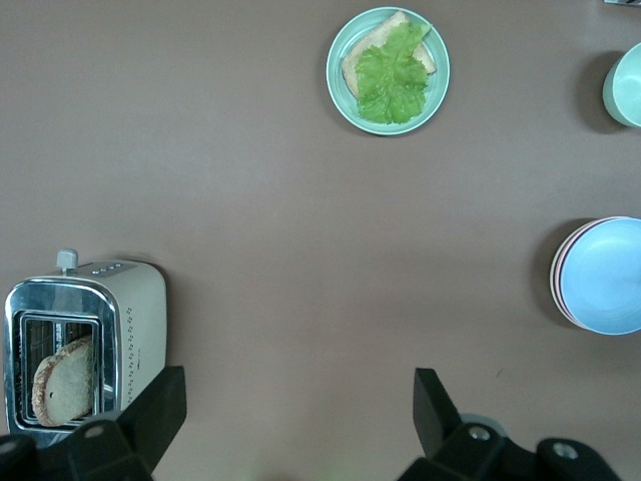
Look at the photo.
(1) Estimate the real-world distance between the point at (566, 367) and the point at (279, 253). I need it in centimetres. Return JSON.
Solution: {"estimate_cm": 56.4}
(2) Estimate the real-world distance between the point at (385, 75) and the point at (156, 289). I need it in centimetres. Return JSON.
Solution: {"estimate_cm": 50.5}
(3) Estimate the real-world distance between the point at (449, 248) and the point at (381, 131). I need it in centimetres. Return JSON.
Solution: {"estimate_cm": 23.3}
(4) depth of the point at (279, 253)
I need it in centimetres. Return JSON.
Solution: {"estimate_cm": 67.8}
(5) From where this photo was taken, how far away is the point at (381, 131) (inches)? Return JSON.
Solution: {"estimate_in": 25.3}
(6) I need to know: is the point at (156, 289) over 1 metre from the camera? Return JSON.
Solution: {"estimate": false}
